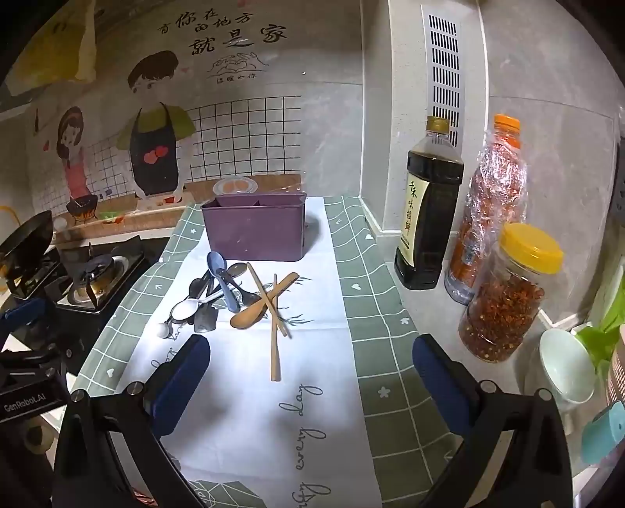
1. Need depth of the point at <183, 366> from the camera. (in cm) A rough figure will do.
8 centimeters.
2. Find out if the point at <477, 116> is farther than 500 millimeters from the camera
No.
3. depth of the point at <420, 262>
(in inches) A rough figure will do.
13 inches.
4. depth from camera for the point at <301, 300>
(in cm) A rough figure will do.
35 centimeters.
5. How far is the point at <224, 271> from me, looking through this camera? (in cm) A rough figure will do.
41 centimeters.
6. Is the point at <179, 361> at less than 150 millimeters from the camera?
Yes.
